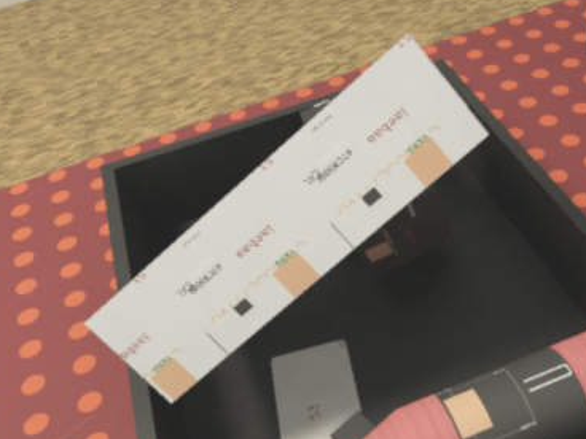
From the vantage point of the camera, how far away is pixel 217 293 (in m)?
0.38

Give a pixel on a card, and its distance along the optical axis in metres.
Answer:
[312, 398], 0.462 metres

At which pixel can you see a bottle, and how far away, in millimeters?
[470, 436], 351 millimeters

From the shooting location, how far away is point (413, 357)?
46.7 cm

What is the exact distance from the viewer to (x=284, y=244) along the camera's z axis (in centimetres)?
36.7

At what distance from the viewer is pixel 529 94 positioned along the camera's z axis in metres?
0.67

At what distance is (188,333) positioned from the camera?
0.38 metres

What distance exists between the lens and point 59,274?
2.050 feet

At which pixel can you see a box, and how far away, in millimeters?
[290, 220], 364 millimeters

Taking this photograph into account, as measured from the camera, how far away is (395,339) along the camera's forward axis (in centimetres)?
48.2
